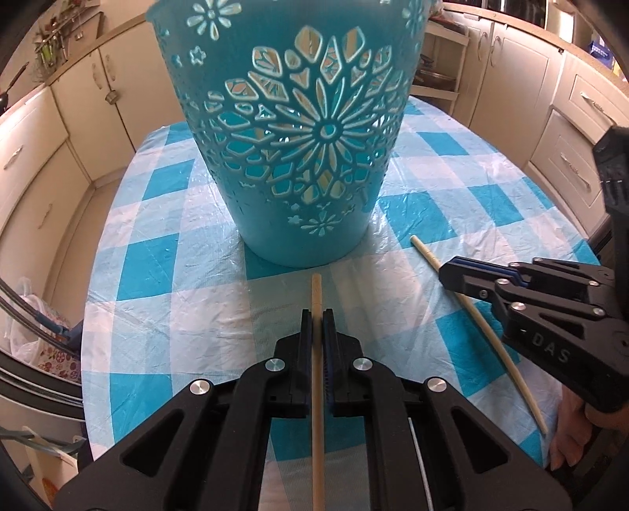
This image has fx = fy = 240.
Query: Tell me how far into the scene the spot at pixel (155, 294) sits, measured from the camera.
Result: Approximately 144 millimeters.
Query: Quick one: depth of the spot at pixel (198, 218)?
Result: Approximately 185 millimeters.
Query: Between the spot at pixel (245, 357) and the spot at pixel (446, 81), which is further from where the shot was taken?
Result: The spot at pixel (446, 81).
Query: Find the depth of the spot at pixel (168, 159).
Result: Approximately 239 millimeters.
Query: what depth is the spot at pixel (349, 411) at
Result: Approximately 63 millimeters.
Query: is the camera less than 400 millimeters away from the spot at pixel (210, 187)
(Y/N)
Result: Y.
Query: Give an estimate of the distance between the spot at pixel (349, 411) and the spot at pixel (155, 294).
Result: Approximately 149 millimeters.
